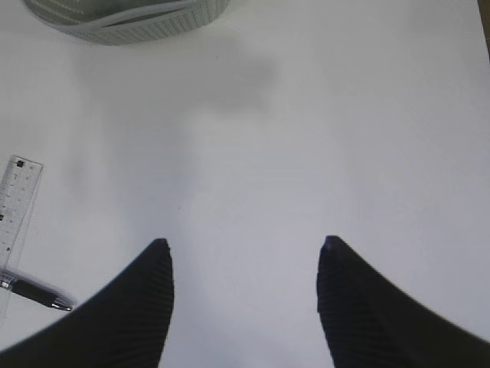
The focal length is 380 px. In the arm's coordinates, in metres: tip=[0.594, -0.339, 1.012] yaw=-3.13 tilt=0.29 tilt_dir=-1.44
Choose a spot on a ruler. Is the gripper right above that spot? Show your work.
Ruler: pixel (19, 182)
Going straight down, the gripper lands at: (246, 165)
Offset right in the picture ≈ -0.203 m
Offset up in the picture ≈ -0.015 m
Picture right, in the arm's axes = (cos(yaw), sin(yaw)) = (cos(-3.13), sin(-3.13)) = (-1.000, -0.012)
Picture up, in the arm's axes = (-sin(yaw), cos(yaw)) = (0.012, -1.000)
Move = offset right * picture right + offset up * picture up = -0.203 * (-1.000, -0.012) + (-0.015) * (0.012, -1.000) = (0.203, 0.017) m
Goal = tip + move = (0.594, -0.339) + (0.203, 0.017) = (0.797, -0.322) m
Length of the move = sqrt(0.203^2 + 0.017^2) = 0.204 m
Lined up (within 0.02 m)? 0.204 >= 0.02, so no
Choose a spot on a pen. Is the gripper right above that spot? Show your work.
Pen: pixel (24, 287)
Going straight down, the gripper lands at: (246, 165)
Offset right in the picture ≈ -0.197 m
Offset up in the picture ≈ -0.107 m
Picture right, in the arm's axes = (cos(yaw), sin(yaw)) = (cos(-3.13), sin(-3.13)) = (-1.000, -0.012)
Picture up, in the arm's axes = (-sin(yaw), cos(yaw)) = (0.012, -1.000)
Move = offset right * picture right + offset up * picture up = -0.197 * (-1.000, -0.012) + (-0.107) * (0.012, -1.000) = (0.196, 0.109) m
Goal = tip + move = (0.594, -0.339) + (0.196, 0.109) = (0.790, -0.230) m
Length of the move = sqrt(0.196^2 + 0.109^2) = 0.224 m
Lined up (within 0.02 m)? 0.224 >= 0.02, so no
